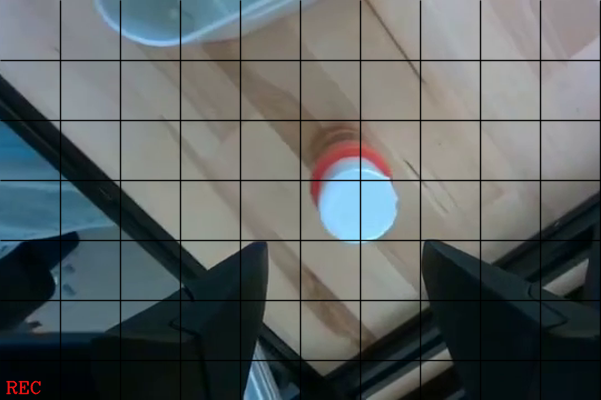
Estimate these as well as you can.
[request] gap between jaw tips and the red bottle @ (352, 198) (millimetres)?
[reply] 21 millimeters
